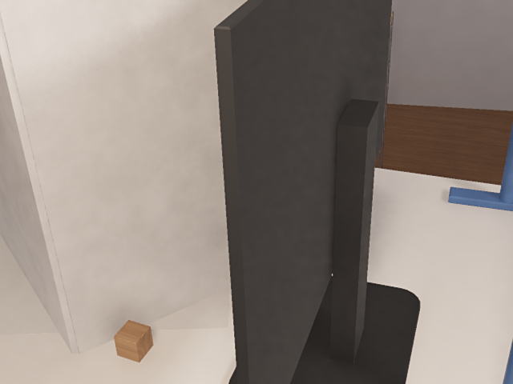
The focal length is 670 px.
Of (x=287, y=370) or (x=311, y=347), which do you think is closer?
(x=287, y=370)

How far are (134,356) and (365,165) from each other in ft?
1.085

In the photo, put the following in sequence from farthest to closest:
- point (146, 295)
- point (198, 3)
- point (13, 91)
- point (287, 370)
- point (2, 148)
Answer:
point (146, 295) > point (2, 148) > point (198, 3) > point (13, 91) > point (287, 370)

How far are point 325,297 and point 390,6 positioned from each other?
34.4cm

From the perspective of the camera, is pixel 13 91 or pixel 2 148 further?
pixel 2 148

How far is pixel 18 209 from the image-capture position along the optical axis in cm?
72.9

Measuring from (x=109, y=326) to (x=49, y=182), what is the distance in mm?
196

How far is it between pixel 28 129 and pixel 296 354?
11.87 inches

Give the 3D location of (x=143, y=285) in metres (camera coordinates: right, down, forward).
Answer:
(-0.125, 0.103, 0.738)

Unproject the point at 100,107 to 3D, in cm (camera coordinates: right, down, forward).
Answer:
(-14.4, -7.8, 61.8)

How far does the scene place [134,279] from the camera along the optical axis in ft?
2.387

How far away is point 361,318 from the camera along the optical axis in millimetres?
699

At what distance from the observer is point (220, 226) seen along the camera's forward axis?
76.6 cm

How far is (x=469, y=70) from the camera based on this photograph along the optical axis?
324.4 centimetres

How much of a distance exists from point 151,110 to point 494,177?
2.375 metres

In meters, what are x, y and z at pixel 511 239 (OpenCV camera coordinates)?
(0.337, 0.063, 0.885)

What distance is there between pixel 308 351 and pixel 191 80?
1.007 ft

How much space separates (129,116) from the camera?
63.9cm

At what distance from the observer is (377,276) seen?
2.717ft

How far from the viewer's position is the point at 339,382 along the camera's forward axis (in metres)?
0.672

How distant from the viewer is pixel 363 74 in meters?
0.656

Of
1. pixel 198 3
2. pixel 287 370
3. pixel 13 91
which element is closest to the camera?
pixel 287 370

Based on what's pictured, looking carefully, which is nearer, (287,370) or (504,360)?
(287,370)
